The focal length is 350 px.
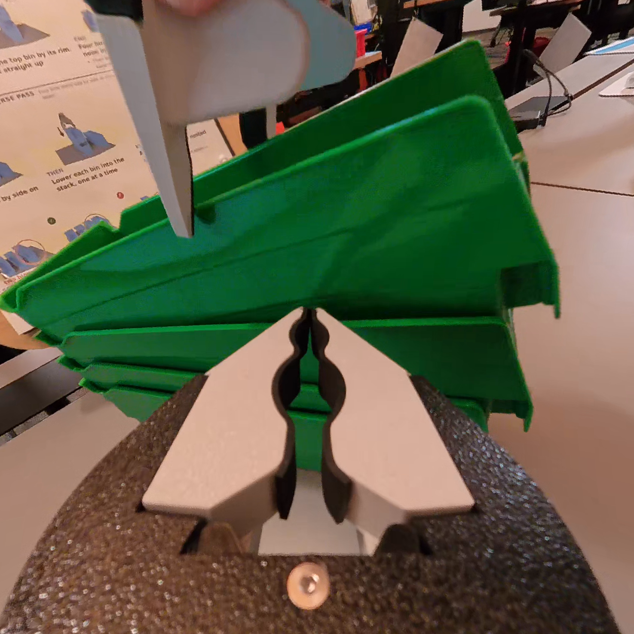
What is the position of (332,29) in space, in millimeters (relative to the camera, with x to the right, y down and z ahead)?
(6, -121, 160)

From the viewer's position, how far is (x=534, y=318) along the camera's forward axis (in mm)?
367

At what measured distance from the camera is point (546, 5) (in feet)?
10.071

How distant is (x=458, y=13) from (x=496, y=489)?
12.468 feet

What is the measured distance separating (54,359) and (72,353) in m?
0.298

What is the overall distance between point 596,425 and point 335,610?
12.22 inches

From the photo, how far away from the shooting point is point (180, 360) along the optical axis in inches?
8.23

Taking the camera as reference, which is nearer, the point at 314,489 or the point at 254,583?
the point at 254,583

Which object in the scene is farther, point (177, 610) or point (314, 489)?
point (314, 489)

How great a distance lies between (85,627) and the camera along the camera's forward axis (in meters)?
0.042

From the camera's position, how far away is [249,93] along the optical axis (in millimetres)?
113

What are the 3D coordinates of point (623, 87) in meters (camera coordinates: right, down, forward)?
(0.743, -0.550, 0.914)

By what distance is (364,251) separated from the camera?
0.126 metres

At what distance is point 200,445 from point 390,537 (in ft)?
0.141

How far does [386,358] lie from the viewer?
103 mm

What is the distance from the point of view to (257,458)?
2.77 inches

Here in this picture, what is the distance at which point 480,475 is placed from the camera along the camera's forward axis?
6.8 cm

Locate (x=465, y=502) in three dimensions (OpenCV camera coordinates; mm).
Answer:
(28, 35, 63)

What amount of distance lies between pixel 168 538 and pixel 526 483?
68 mm

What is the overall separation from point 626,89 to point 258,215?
1.184 meters
